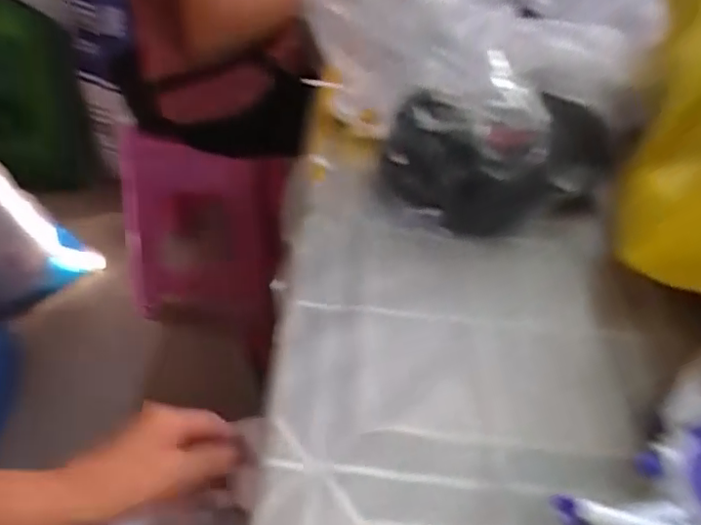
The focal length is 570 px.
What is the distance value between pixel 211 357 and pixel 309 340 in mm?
948

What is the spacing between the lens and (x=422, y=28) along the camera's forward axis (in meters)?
0.523

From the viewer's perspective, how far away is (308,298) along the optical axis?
0.447m

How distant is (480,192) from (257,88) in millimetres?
577

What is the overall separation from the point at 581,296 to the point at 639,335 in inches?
2.10

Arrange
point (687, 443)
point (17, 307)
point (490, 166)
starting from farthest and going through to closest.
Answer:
1. point (17, 307)
2. point (490, 166)
3. point (687, 443)

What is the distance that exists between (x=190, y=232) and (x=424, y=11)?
0.906 meters

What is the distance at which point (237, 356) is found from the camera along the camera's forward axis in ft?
4.184

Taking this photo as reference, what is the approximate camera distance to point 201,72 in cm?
87.7

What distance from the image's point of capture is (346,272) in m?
0.458

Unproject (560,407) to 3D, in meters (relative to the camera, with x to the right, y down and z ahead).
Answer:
(0.142, 0.098, 0.392)

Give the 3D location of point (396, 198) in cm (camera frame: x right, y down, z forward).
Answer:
(4.2, -5.8, 52.0)

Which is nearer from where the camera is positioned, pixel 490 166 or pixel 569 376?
pixel 569 376

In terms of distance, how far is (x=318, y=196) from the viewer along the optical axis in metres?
0.542

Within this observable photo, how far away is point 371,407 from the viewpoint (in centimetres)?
37.8

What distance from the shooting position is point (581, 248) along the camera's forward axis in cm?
51.6

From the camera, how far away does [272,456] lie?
0.348 metres

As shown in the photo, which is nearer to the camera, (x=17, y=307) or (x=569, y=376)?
(x=569, y=376)

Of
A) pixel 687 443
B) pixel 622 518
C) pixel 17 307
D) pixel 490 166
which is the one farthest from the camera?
pixel 17 307

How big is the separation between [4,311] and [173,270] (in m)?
0.343

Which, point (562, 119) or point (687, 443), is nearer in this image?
point (687, 443)

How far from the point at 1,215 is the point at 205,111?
448 mm

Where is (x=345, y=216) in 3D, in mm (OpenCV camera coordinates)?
(-5, -43, 525)
